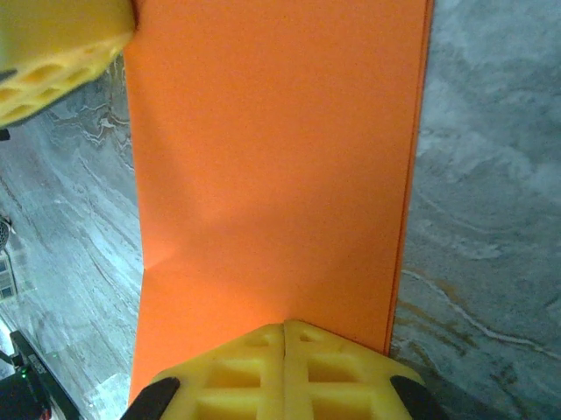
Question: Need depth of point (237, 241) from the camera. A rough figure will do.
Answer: 10 centimetres.

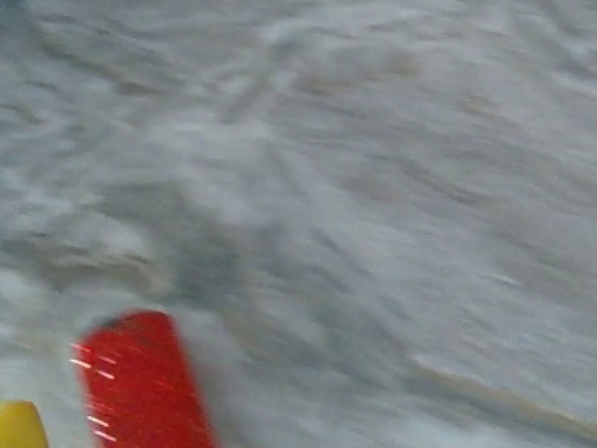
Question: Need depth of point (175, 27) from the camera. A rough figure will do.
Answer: 37 centimetres.

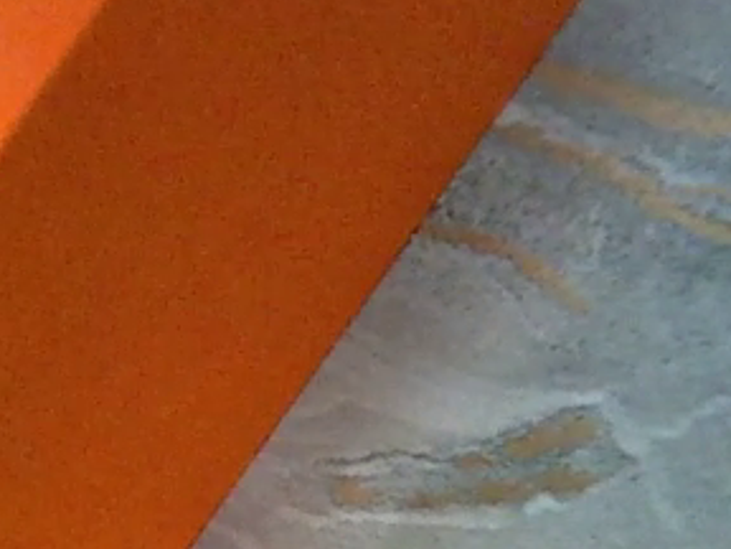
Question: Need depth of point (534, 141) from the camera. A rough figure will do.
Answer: 7 centimetres.

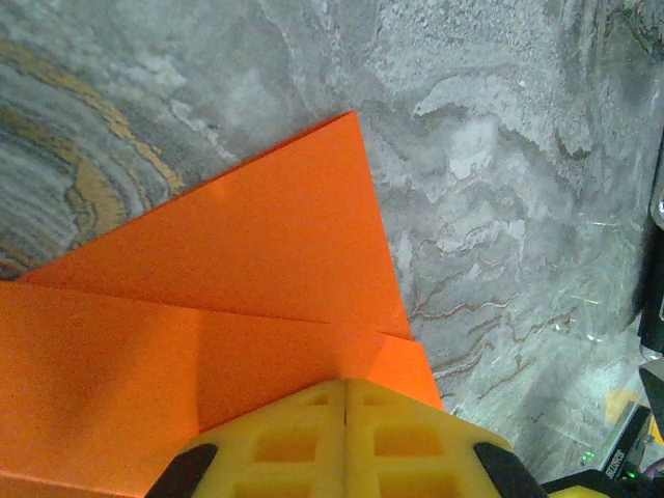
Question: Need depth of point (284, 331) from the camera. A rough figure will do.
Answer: 8 centimetres.

